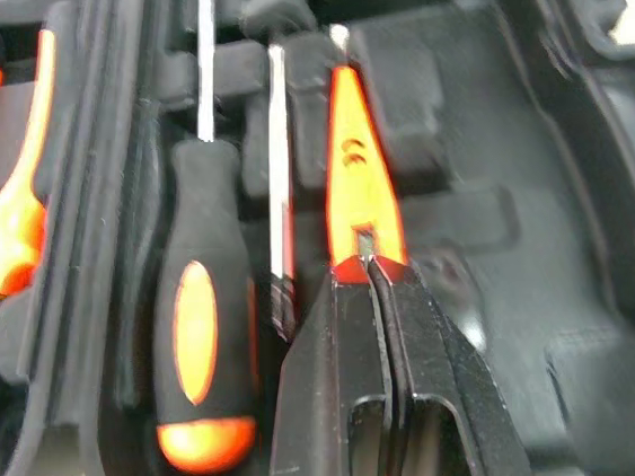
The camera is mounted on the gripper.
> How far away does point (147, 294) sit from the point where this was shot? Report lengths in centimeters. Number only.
10.8
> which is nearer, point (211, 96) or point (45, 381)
point (45, 381)
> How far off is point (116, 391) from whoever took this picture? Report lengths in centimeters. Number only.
9.7
